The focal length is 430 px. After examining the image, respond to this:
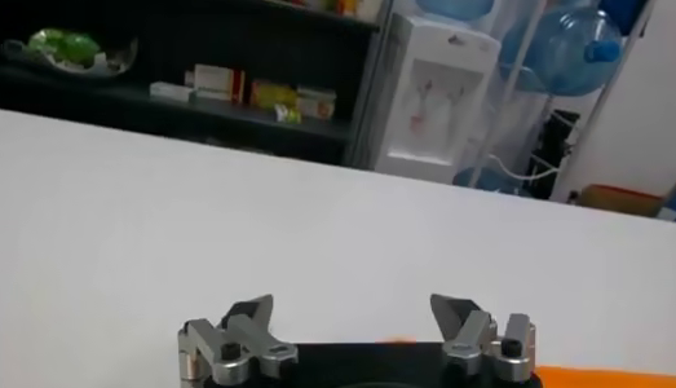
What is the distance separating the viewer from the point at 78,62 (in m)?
1.34

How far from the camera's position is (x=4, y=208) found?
27.0 cm

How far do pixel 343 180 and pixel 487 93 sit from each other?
1.55m

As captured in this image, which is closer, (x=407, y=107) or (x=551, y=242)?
(x=551, y=242)

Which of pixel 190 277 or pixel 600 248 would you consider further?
pixel 600 248

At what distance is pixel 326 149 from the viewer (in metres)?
1.74

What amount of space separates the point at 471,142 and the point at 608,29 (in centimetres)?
65.4

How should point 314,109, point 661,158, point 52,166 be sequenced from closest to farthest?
point 52,166, point 314,109, point 661,158

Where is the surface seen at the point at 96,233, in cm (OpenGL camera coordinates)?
(-15.3, -2.5, -26.7)

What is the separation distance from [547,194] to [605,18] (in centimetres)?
64.0

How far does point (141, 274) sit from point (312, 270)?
0.10 m

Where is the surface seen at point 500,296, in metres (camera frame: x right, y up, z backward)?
(0.115, -0.072, -0.297)

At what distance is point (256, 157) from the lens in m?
0.41

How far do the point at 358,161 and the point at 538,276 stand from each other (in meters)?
1.33

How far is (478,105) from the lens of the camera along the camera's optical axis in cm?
140.6

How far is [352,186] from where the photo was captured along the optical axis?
0.40 m

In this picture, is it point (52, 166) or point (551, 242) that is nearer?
point (52, 166)

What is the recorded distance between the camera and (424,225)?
363mm

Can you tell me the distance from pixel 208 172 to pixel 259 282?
0.465 feet

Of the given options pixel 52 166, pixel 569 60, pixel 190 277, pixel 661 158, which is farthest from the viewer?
pixel 661 158

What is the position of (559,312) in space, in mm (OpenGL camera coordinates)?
(156, -83, -296)

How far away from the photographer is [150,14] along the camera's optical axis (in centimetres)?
152.7

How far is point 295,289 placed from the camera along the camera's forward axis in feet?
0.86
